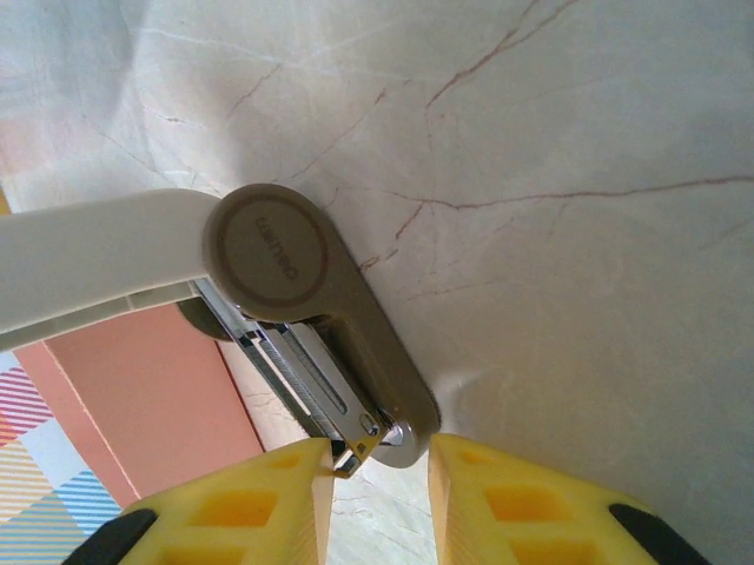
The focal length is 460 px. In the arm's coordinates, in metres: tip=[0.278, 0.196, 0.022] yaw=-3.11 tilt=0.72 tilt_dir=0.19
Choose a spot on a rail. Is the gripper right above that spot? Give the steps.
Rail: at (301, 377)
Where the gripper would land: (378, 458)
Offset right in the image ≈ -0.014 m
Offset up in the image ≈ 0.017 m
Image right, in the arm's axes = (cos(yaw), sin(yaw)) = (cos(-3.11), sin(-3.11)) = (-1.000, -0.032)
Image up, in the arm's axes = (-sin(yaw), cos(yaw)) = (0.032, -1.000)
Move = offset right * image right + offset up * image up = -0.014 * (-1.000, -0.032) + 0.017 * (0.032, -1.000) = (0.015, -0.017) m
Goal = tip + move = (0.278, 0.196) + (0.015, -0.017) = (0.293, 0.179) m
Length of the move = sqrt(0.015^2 + (-0.017)^2) = 0.023 m
Lined up (within 0.02 m)? 0.023 >= 0.02, so no
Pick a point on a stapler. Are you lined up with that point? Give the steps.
Stapler: at (318, 306)
Where the gripper would land: (378, 458)
Offset right in the image ≈ -0.014 m
Offset up in the image ≈ 0.030 m
Image right, in the arm's axes = (cos(yaw), sin(yaw)) = (cos(-3.11), sin(-3.11)) = (-1.000, -0.032)
Image up, in the arm's axes = (-sin(yaw), cos(yaw)) = (0.032, -1.000)
Move = offset right * image right + offset up * image up = -0.014 * (-1.000, -0.032) + 0.030 * (0.032, -1.000) = (0.015, -0.030) m
Goal = tip + move = (0.278, 0.196) + (0.015, -0.030) = (0.293, 0.166) m
Length of the move = sqrt(0.015^2 + (-0.030)^2) = 0.034 m
Lined up (within 0.02 m)? 0.034 >= 0.02, so no
